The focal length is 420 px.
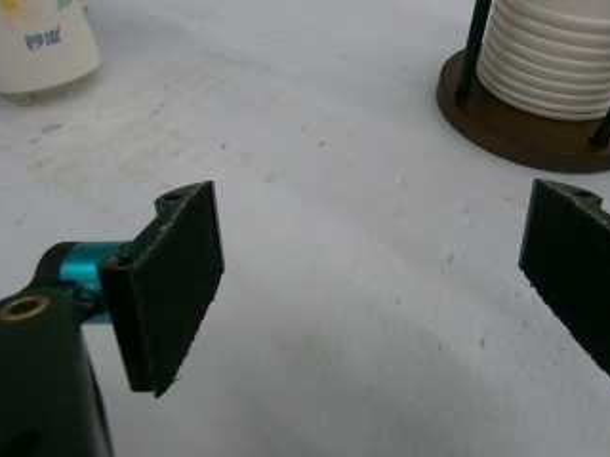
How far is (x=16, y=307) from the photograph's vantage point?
0.067 meters

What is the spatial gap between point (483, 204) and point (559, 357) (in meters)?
0.066

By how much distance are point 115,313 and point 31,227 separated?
115 millimetres

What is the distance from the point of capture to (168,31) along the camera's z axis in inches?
10.76

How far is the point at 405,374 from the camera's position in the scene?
0.120 metres

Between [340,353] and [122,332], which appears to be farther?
[340,353]

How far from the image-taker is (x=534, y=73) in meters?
0.171

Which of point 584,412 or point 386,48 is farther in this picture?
point 386,48

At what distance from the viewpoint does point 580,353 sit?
4.79 inches

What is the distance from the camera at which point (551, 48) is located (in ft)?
0.529

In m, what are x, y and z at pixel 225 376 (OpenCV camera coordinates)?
(-0.023, 0.043, 0.122)

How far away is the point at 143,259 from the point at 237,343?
6.3 cm

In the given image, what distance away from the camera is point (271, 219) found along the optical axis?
16.2 cm

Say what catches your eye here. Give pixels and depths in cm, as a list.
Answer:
- cup (25, 39): 18.7 cm

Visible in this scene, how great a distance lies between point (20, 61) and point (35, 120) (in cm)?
2.7

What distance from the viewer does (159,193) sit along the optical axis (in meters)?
0.173

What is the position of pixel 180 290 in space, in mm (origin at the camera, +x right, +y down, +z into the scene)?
(-25, 13, 86)
